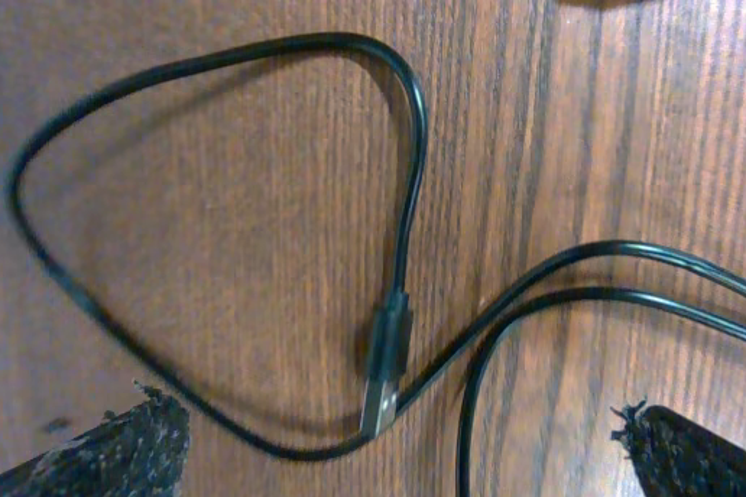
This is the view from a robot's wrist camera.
left/right + up/down from the gripper's centerline to the plug
[centimeters] 0.7 cm to the left; 0.3 cm up
In the direction the gripper is pointing, how far off is the plug? [centimeters] 2.3 cm
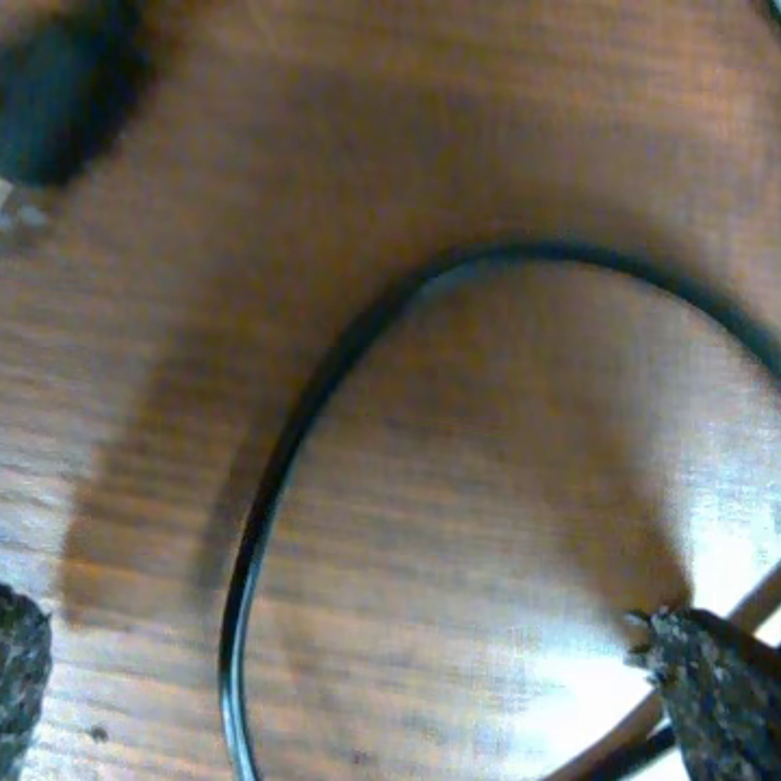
left/right + up/down from the gripper's centerline to the plug
[centimeters] 3.6 cm to the left; 6.5 cm up
In the direction the gripper is pointing, how far off is the plug? [centimeters] 1.5 cm
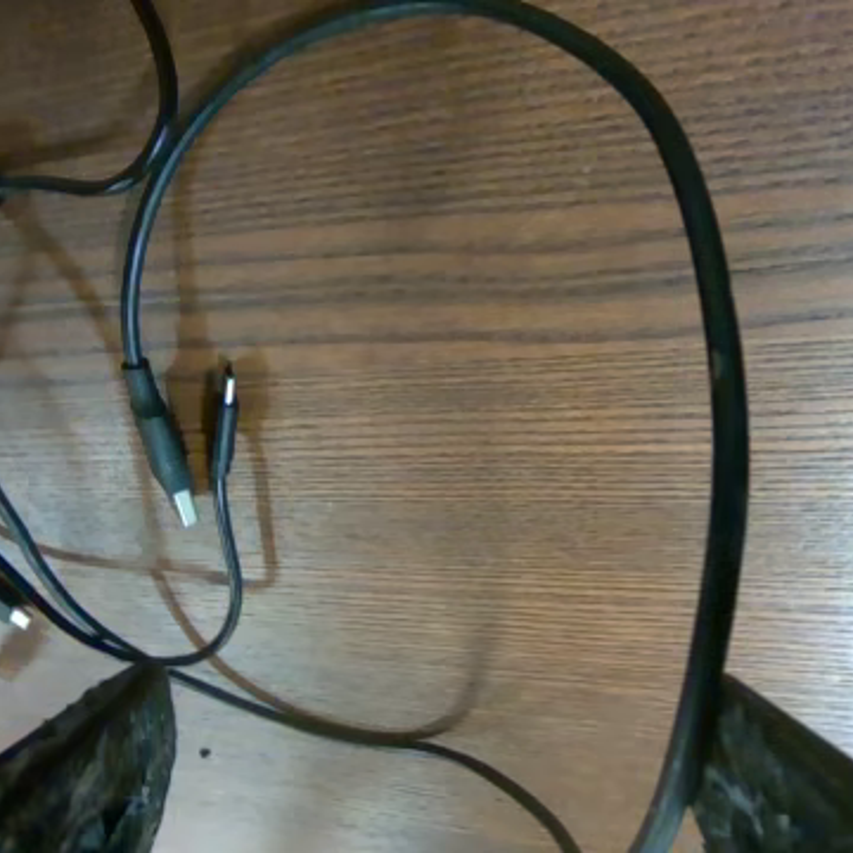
In the direction the gripper is pointing, how far off is the plug near (152, 415)? [centimeters] 10.8 cm
